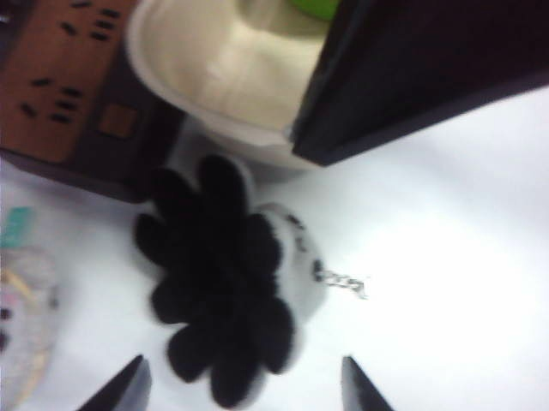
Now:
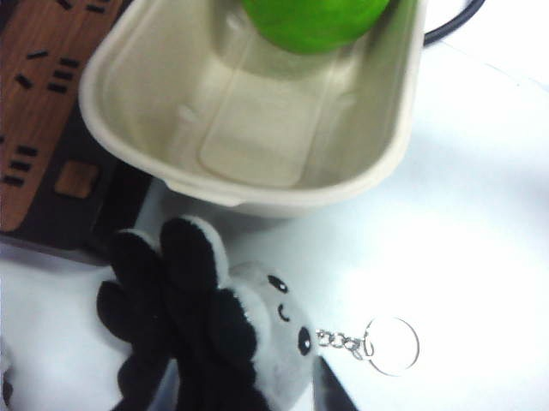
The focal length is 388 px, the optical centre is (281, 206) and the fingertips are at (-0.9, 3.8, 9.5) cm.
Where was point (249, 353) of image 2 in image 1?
[275, 265]
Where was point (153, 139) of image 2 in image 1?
[186, 90]
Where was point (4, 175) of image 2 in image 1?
[52, 113]
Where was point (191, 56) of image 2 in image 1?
[220, 16]
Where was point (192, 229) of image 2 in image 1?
[227, 163]
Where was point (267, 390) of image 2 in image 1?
[290, 300]
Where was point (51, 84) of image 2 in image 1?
[94, 32]
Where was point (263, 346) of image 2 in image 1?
[287, 261]
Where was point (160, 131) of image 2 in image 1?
[192, 83]
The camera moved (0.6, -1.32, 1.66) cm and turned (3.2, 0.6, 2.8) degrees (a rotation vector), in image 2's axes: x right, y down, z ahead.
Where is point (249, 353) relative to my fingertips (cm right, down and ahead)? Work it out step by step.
In image 1: (275, 265)
Lens distortion: small
Without the rotation = (275, 265) rotated by (-3.2, -0.6, -2.8) degrees = (274, 288)
Shift in y = 288 - 353 = -65 px
Pixels from centre = 288 - 206 = 82 px
Depth = (focal length × move down - pixels from centre × move ahead) / shift = (388 × (-1.32) - 82 × 1.66) / (-65) = (-512.16 - 136.12) / (-65) = -648.28 / (-65) = 10.0 cm
Right of the camera = (x - centre x) × depth / focal length = (249 - 281) × 10.0 / 388 = -0.8 cm
Down from the camera = (y - centre y) × depth / focal length = (353 - 206) × 10.0 / 388 = 3.8 cm
From the fingertips = (right, down, depth) - fingertips = (-0.8, 3.8, 10.0) - (-0.9, 3.8, 9.5) = (0.1, 0.0, 0.5) cm
If I closed now, would that point be between the fingertips? yes
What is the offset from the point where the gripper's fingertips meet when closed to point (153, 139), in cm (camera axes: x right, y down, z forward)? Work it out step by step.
In image 1: (186, 90)
Lens distortion: small
Without the rotation = (186, 90) rotated by (-3.2, -0.6, -2.8) degrees = (178, 118)
Shift in x = 178 - 153 = 25 px
Pixels from centre = 178 - 281 = -103 px
Depth = (focal length × move right - pixels from centre × move ahead) / shift = (388 × 0.6 - (-103) × 1.66) / 25 = (232.8 - (-170.98)) / 25 = 403.78 / 25 = 16.2 cm
Right of the camera = (x - centre x) × depth / focal length = (153 - 281) × 16.2 / 388 = -5.3 cm
Down from the camera = (y - centre y) × depth / focal length = (139 - 206) × 16.2 / 388 = -2.8 cm
From the fingertips = (right, down, depth) - fingertips = (-5.3, -2.8, 16.2) - (-0.9, 3.8, 9.5) = (-4.4, -6.6, 6.7) cm
If I closed now, would that point be between the fingertips? no
